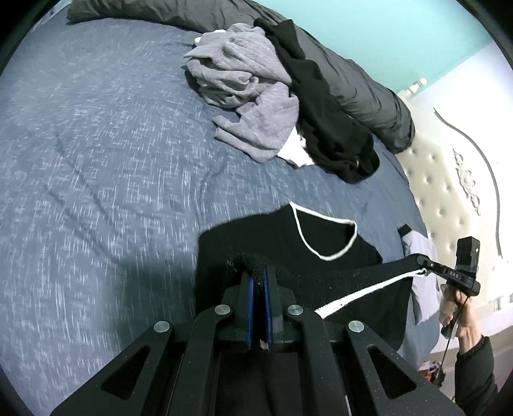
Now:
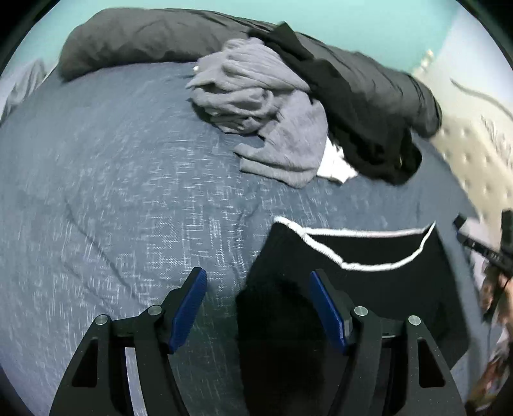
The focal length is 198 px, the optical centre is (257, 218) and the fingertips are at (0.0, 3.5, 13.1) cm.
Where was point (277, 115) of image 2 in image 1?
[257, 99]
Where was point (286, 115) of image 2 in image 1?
[264, 100]
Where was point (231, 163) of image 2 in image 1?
[208, 129]
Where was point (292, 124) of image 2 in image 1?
[267, 109]
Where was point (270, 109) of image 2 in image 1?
[252, 92]
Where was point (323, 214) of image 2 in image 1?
[275, 188]
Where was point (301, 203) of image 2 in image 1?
[259, 174]
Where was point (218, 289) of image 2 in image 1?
[181, 226]
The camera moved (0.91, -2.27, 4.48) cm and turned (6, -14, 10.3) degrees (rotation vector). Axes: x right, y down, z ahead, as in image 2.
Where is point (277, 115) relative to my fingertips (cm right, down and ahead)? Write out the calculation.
In image 1: (257, 99)
Lens distortion: too large to triangulate
Depth by eye ~ 27.6 cm
Right of the camera ~ 3.1 cm
Down from the camera ~ -16.0 cm
Offset = (right, down, depth) - fingertips = (3.1, -16.0, 27.6) - (0.0, 3.5, 13.1) = (3.1, -19.5, 14.5) cm
Between the fingers? no
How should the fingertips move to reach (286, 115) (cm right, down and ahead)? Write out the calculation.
In image 1: (264, 100)
Lens distortion: too large to triangulate
Depth by eye ~ 26.3 cm
Right of the camera ~ 4.2 cm
Down from the camera ~ -15.4 cm
Offset = (right, down, depth) - fingertips = (4.2, -15.4, 26.3) - (0.0, 3.5, 13.1) = (4.2, -18.9, 13.2) cm
Between the fingers? no
